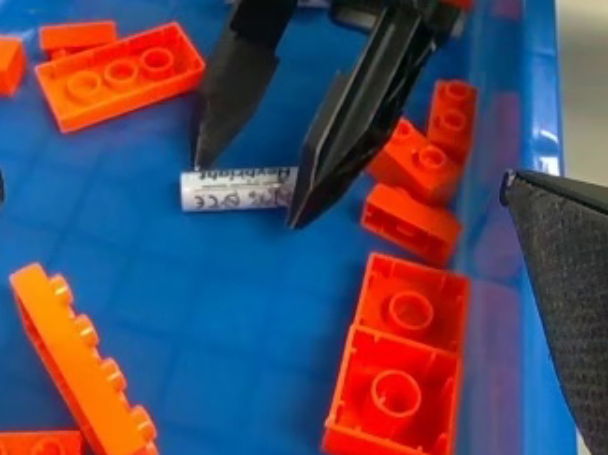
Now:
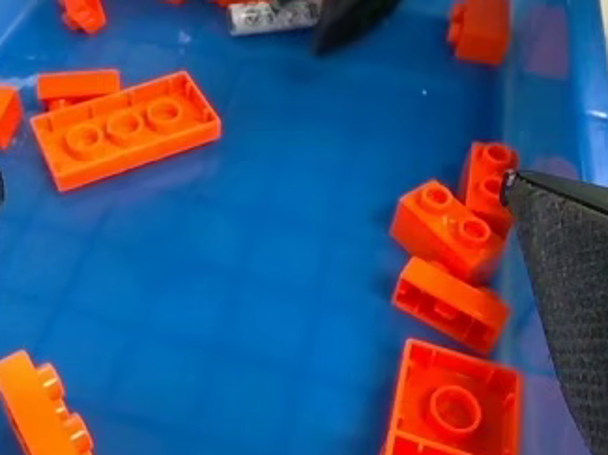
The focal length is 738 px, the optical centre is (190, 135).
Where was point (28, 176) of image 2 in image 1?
[35, 119]
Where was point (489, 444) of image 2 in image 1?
[438, 337]
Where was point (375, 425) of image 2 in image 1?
[340, 325]
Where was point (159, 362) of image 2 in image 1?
[155, 277]
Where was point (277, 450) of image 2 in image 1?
[258, 348]
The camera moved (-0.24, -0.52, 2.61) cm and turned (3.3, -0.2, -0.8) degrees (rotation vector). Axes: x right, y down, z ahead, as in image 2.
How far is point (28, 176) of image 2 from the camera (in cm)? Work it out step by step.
In image 1: (35, 119)
Lens distortion: small
Corrected for the turn = (35, 119) rotated by (-3.3, 0.2, 0.8) degrees = (38, 159)
Shift in y = 159 − 176 = -17 px
Pixels from centre = 159 − 135 = 24 px
Depth = (focal length × move down − pixels from centre × move ahead) ÷ shift = (738 × (-0.52) − 24 × 2.61) ÷ (-17) = (-383.76 − 62.64) ÷ (-17) = -446.4 ÷ (-17) = 26.3 cm
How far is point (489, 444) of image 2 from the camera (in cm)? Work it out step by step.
In image 1: (438, 337)
Lens distortion: small
Corrected for the turn = (438, 337) rotated by (-3.3, 0.2, 0.8) degrees = (442, 387)
Shift in y = 387 − 444 = -57 px
Pixels from centre = 387 − 135 = 252 px
Depth = (focal length × move down − pixels from centre × move ahead) ÷ shift = (738 × (-0.52) − 252 × 2.61) ÷ (-57) = (-383.76 − 657.72) ÷ (-57) = -1041.48 ÷ (-57) = 18.3 cm
